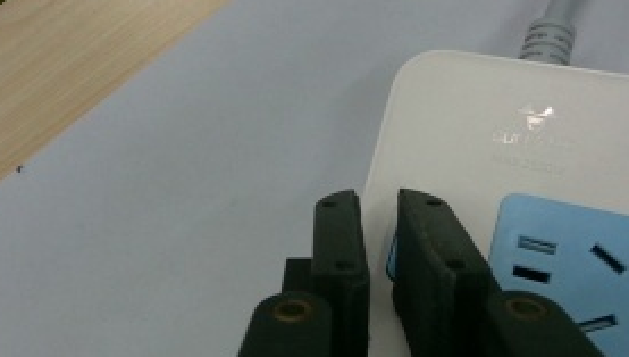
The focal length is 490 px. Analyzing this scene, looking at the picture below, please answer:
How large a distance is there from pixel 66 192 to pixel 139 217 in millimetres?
32

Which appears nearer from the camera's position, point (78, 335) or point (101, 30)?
point (78, 335)

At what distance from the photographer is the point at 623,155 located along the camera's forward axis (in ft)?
0.348

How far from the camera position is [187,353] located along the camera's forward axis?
0.150m

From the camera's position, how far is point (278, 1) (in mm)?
179

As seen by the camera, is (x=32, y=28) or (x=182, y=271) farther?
(x=32, y=28)

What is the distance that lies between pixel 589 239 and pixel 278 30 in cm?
12.1

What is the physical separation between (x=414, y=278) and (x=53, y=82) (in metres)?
0.202

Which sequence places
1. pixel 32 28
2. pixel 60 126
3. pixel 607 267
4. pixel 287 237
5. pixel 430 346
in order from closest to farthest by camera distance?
pixel 430 346 < pixel 607 267 < pixel 287 237 < pixel 60 126 < pixel 32 28

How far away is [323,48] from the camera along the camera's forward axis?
0.553 ft

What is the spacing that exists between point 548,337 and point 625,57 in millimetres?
119

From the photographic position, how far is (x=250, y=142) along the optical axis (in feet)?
0.543

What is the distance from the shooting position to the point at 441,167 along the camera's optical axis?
11.6 centimetres

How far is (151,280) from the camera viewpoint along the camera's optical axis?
160 mm

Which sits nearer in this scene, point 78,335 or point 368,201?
point 368,201

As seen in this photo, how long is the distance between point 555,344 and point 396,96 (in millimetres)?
77

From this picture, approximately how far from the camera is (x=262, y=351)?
0.061 meters

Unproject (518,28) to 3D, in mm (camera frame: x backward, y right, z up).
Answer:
(-154, 64, 47)

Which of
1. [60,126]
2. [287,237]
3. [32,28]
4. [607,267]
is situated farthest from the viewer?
[32,28]

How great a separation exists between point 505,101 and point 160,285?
117 millimetres

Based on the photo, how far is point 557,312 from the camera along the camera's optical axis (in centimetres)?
6.7

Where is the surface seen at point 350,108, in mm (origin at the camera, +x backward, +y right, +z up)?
(-160, 12, 23)

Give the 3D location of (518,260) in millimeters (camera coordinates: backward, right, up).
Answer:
(-105, 45, -18)
